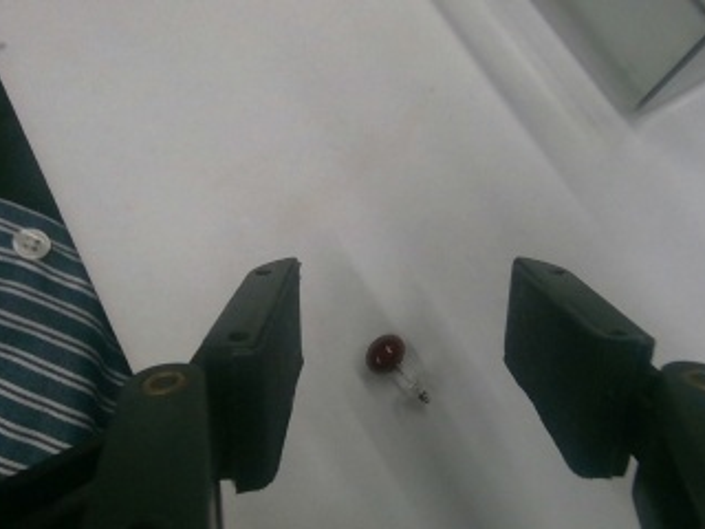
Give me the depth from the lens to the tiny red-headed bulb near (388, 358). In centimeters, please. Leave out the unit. 12
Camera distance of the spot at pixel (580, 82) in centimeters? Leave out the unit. 15
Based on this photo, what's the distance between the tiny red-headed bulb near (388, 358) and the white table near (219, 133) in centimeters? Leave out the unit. 9
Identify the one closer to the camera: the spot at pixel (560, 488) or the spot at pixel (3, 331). spot at pixel (560, 488)
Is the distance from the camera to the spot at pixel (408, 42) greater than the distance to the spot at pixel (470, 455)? yes
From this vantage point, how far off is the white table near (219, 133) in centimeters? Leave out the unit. 15
